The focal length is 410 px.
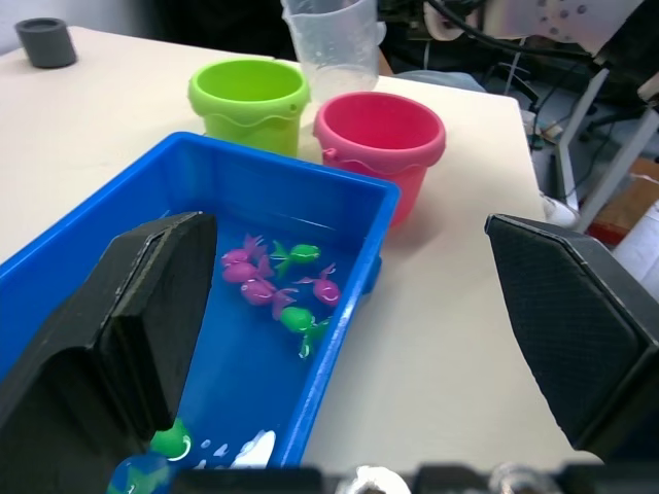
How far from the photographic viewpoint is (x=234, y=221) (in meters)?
0.36

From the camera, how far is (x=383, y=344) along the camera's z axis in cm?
28.2

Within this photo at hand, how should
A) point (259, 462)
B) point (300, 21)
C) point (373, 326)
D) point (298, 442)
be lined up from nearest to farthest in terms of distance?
point (298, 442), point (259, 462), point (373, 326), point (300, 21)

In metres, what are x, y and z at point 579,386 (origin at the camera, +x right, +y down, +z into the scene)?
(0.042, 0.023, 0.067)

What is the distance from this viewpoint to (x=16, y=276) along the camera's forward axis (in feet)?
0.73

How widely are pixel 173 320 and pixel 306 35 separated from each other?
407 millimetres

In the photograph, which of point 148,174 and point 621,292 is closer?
point 621,292

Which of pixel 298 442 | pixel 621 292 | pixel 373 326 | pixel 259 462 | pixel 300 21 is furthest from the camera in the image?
pixel 300 21

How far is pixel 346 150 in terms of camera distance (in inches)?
12.70

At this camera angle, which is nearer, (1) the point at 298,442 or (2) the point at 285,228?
(1) the point at 298,442

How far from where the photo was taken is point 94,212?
260mm

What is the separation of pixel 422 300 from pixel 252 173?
6.65 inches

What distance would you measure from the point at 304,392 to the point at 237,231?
0.20m

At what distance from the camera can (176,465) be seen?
0.21 meters

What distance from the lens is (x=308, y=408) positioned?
7.04 inches

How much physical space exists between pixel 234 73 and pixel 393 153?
0.21 m

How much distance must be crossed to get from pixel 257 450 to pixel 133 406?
183 millimetres

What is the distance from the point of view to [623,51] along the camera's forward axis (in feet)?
0.93

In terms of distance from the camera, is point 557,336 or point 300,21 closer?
point 557,336

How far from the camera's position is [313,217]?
332 millimetres

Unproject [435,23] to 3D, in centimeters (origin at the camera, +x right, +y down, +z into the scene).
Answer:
(8.9, -18.8, 33.9)

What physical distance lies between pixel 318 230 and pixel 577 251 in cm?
27.1

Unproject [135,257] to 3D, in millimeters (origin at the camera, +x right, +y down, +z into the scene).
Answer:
(-32, 2, 67)
